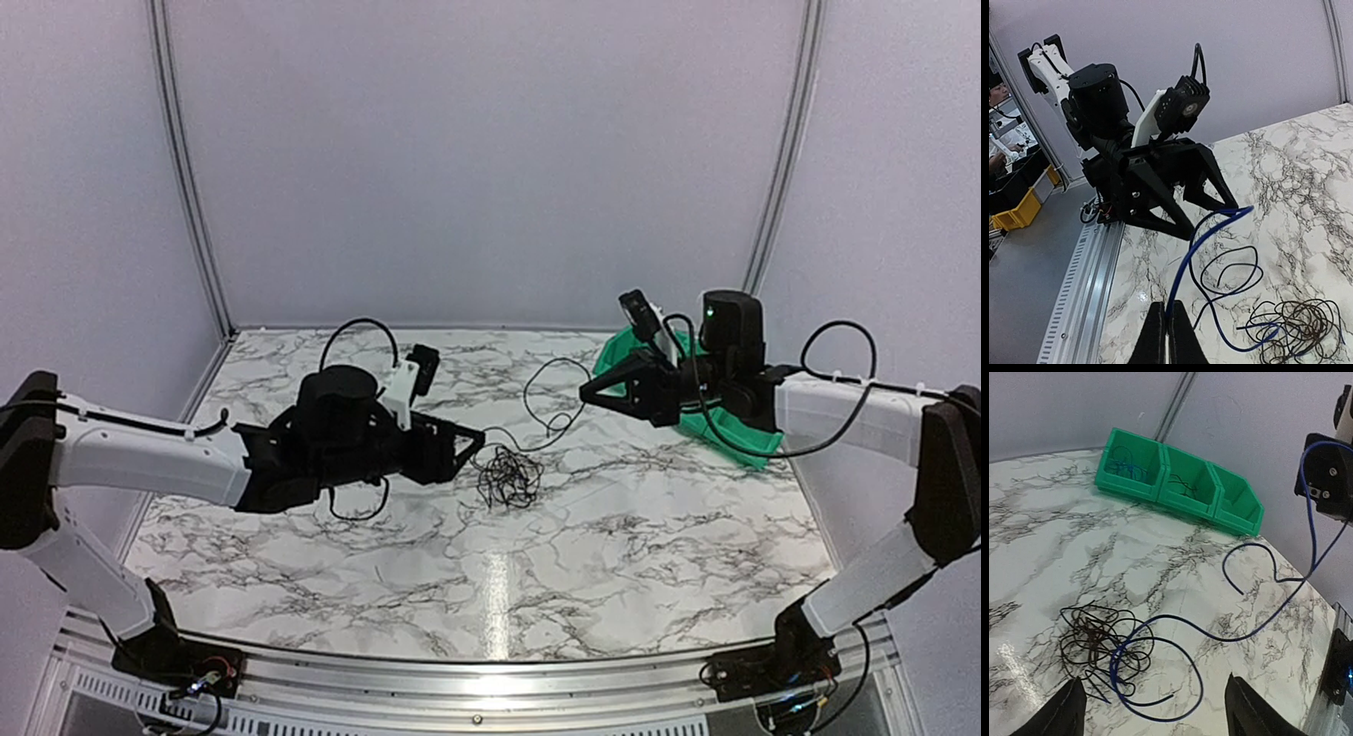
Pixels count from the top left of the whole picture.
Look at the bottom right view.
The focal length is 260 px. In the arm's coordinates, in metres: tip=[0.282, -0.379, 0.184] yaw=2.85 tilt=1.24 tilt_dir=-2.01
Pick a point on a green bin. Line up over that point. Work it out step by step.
Green bin: pixel (1156, 493)
Going straight down, the gripper lands at: (1088, 729)
Error right in the picture ≈ 0.061 m
Error up in the picture ≈ 0.386 m
Picture right, in the arm's axes = (cos(yaw), sin(yaw)) = (cos(2.85), sin(2.85)) = (-0.958, 0.287)
Picture up, in the arm's axes = (-sin(yaw), cos(yaw)) = (-0.287, -0.958)
Move = error right * picture right + error up * picture up = 0.061 * (-0.958, 0.287) + 0.386 * (-0.287, -0.958) = (-0.169, -0.352) m
Goal = tip + move = (0.282, -0.379) + (-0.169, -0.352) = (0.113, -0.731) m
Distance to move = sqrt((-0.169)^2 + (-0.352)^2) = 0.390 m
Lined up before moving (within 0.02 m)? 0.390 >= 0.02, so no
